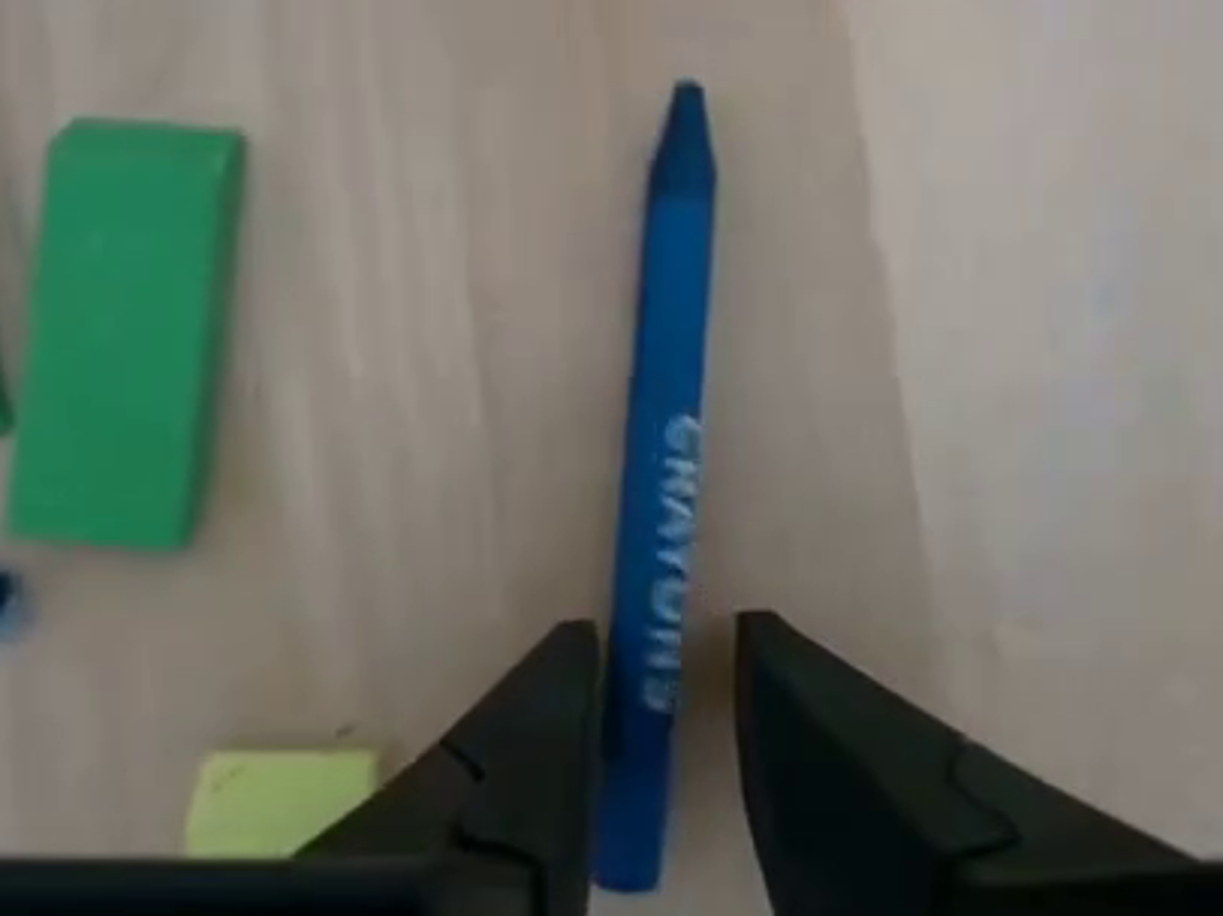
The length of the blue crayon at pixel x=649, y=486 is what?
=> It comes to about 88 millimetres.
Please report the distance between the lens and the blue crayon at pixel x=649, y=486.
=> Depth: 104 millimetres.
